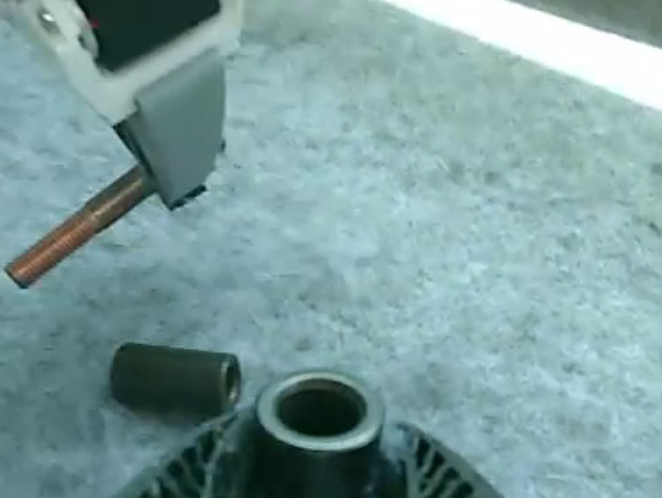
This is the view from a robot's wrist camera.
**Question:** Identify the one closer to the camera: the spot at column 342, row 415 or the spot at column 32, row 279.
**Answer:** the spot at column 342, row 415

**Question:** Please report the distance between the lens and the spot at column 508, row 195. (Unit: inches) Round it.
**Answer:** 11 inches

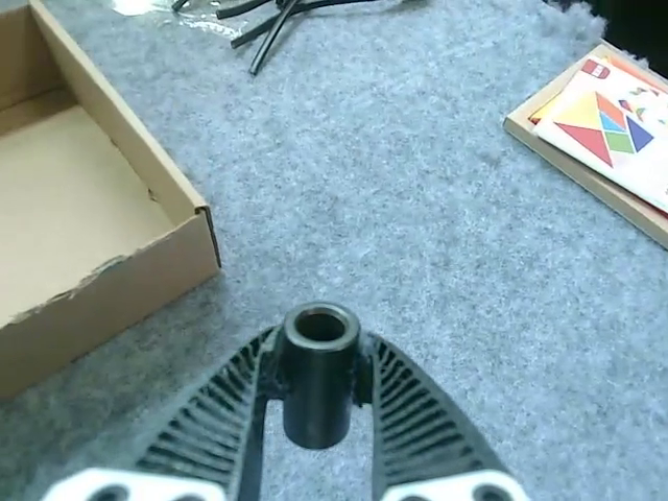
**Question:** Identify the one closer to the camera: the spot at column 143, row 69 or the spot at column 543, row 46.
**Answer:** the spot at column 143, row 69

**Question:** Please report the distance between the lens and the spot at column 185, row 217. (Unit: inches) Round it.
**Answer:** 8 inches

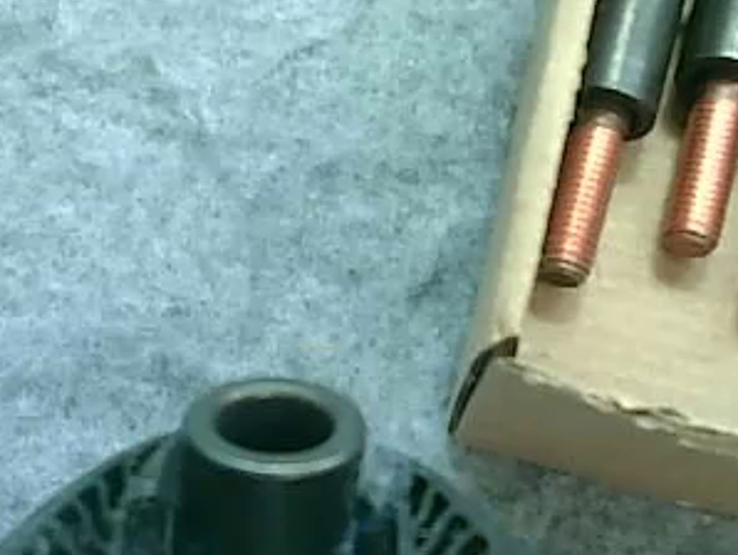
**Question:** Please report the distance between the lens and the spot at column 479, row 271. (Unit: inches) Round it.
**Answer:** 8 inches

